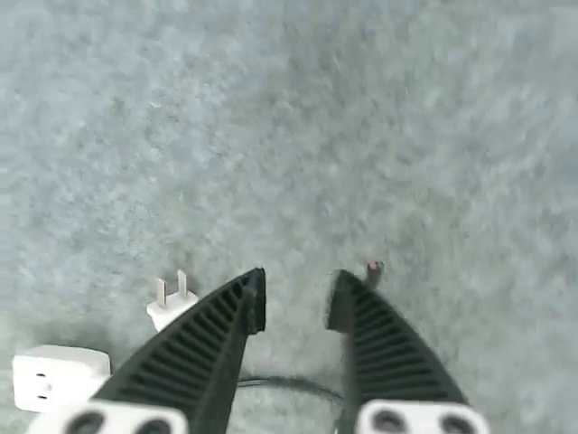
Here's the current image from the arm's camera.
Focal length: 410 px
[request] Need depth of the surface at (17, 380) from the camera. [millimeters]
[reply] Roughly 217mm
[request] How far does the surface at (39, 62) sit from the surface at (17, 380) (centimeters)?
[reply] Roughly 17.0cm
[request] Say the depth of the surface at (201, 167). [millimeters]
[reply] Roughly 209mm
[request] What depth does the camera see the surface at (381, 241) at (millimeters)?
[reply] Roughly 197mm
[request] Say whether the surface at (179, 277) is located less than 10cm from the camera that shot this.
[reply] No
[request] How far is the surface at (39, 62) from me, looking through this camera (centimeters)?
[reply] Roughly 21.9cm
